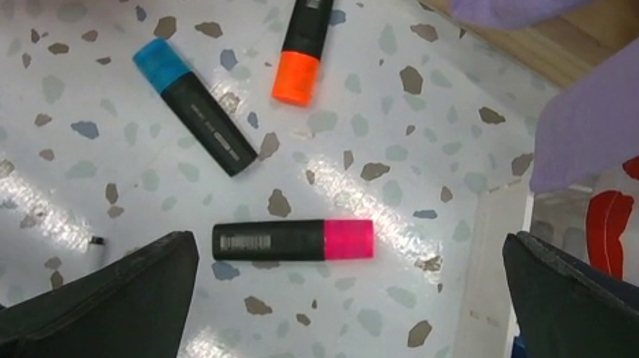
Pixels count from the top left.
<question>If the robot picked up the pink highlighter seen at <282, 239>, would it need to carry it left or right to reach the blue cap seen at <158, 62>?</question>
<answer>left</answer>
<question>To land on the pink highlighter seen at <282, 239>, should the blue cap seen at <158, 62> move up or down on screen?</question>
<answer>down</answer>
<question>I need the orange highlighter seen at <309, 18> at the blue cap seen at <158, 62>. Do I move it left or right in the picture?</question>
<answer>left</answer>
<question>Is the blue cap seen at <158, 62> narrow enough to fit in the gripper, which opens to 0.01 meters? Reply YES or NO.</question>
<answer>NO.</answer>
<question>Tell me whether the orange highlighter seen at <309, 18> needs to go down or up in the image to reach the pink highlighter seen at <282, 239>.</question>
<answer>down</answer>
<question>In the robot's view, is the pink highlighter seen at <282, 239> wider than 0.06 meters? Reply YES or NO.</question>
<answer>NO.</answer>
